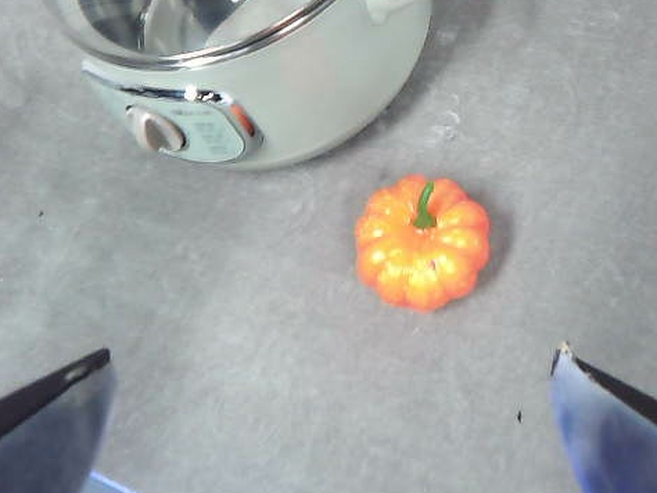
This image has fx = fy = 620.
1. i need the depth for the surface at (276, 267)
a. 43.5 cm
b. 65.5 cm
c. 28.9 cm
a
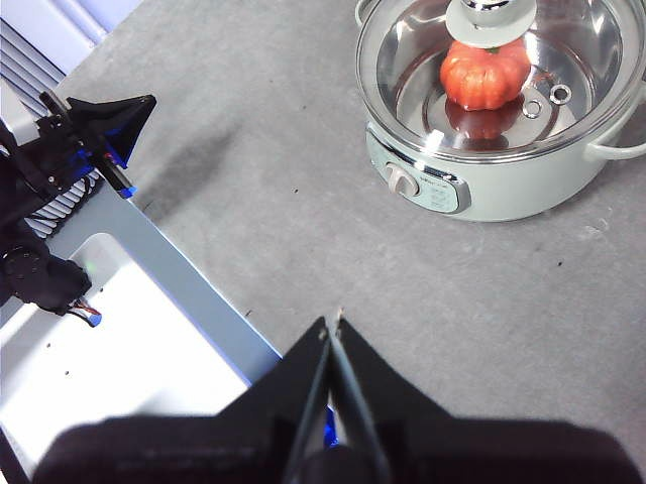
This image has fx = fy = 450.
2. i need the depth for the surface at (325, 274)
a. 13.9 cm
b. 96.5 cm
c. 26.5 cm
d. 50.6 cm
d
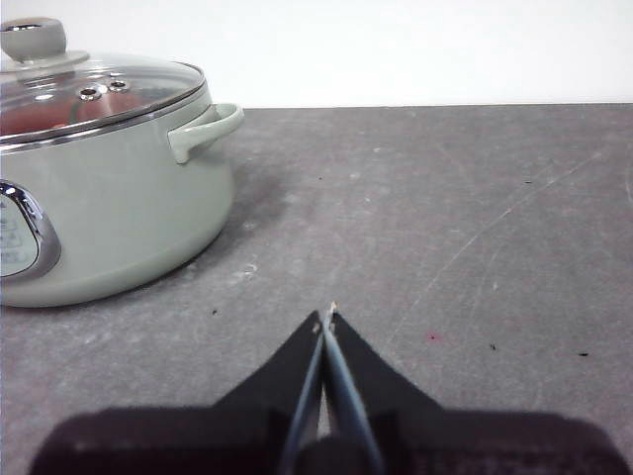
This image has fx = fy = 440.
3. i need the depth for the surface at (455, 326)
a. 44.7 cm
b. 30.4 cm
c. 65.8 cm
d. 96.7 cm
b
